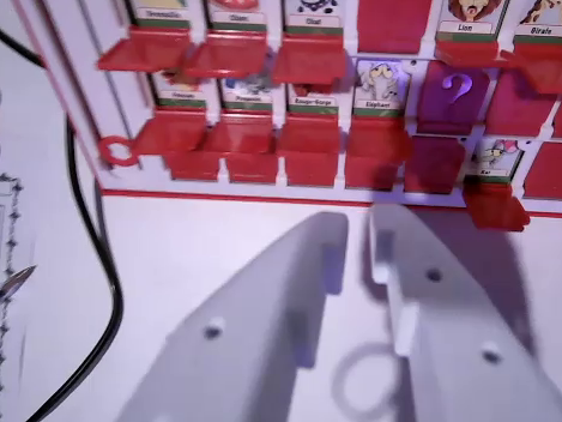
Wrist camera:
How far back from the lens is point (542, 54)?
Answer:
Approximately 15.4cm.
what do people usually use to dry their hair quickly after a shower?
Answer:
a hair dryer
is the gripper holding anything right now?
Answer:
no, there's nothing held between its fingers.
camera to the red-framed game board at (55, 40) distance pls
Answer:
Approximately 17.7cm.
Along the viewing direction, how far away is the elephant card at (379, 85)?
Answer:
Approximately 18.1cm.
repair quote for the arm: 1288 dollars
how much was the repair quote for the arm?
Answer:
1288 dollars
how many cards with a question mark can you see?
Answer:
just one
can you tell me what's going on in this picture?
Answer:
a pale gripper is over a white surface in front of a red and white game board with animal cards and flip-down red flaps, with a black cable off to the left.
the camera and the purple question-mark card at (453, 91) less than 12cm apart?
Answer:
No.
